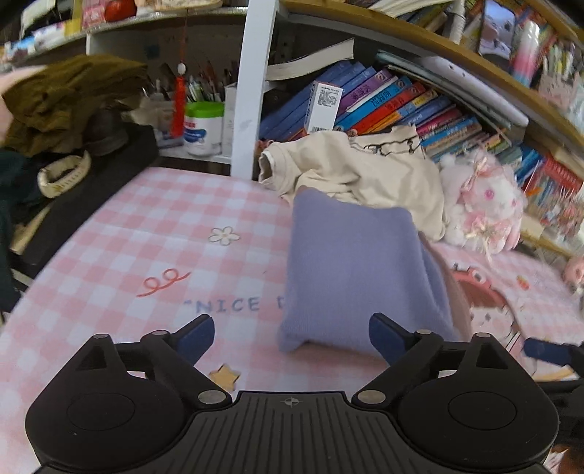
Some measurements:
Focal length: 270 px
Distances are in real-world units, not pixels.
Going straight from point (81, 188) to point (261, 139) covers 34 cm.
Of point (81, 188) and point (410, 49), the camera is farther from point (410, 49).
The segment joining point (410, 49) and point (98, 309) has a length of 62 cm.
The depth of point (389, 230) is 32 cm.
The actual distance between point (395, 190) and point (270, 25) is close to 32 cm.
